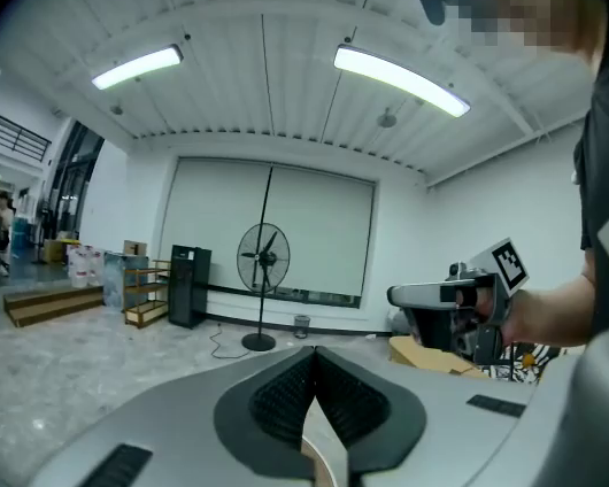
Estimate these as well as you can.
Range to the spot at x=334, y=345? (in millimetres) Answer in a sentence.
Measured from the camera, the spot at x=334, y=345 is 2153mm away.
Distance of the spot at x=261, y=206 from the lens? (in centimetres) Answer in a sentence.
The range from the camera to the spot at x=261, y=206 is 276.7cm.
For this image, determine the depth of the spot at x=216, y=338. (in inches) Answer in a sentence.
The spot at x=216, y=338 sits 73.7in from the camera.
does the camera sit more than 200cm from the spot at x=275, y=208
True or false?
True.
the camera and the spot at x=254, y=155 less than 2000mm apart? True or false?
False.
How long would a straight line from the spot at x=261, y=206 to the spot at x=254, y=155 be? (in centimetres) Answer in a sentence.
Going straight from the spot at x=261, y=206 to the spot at x=254, y=155 covers 85.2cm.
